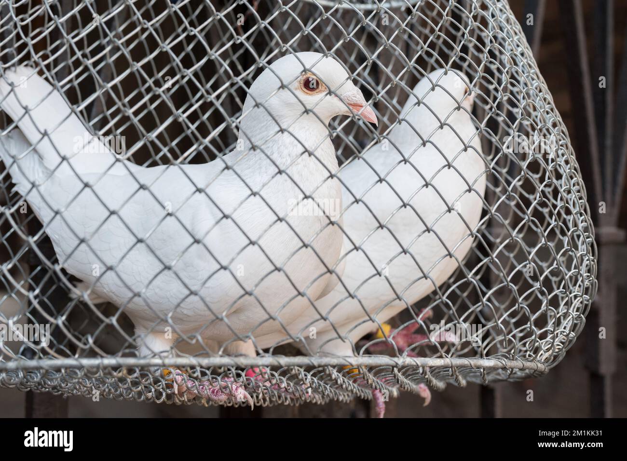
Q: Find the depth of the white pigeon at [401, 217]. No need to be exact. Spell it out.
A: fifty-five centimetres
Q: Let me know the depth of the point at [288, 204]. No need to be exact. Spell it out.
A: forty-six centimetres
Q: How far does the white pigeon at [401, 217] sit from the point at [319, 152]? No need to be exact. Spell it out.
A: nine centimetres
Q: Guess how far the point at [29, 80] is from the lens. No need to be exact. Spell it out.
A: fifty-one centimetres
Q: Find the distance between the point at [319, 152] and the camera. No need to be exact. Spell it out.
A: forty-seven centimetres
